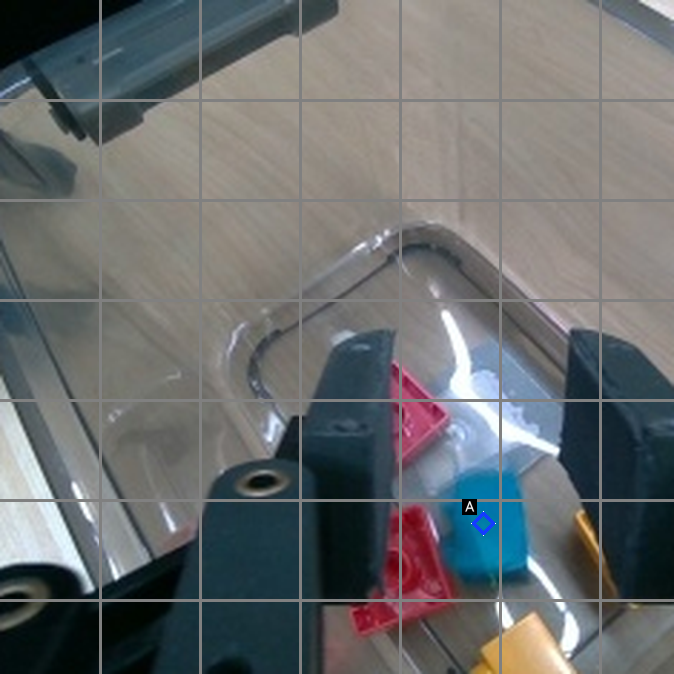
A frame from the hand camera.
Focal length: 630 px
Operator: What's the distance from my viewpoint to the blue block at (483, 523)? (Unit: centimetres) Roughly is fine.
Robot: roughly 21cm
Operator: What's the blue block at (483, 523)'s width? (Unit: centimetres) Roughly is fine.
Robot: roughly 3cm
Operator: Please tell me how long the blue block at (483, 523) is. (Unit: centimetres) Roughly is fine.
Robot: roughly 4cm
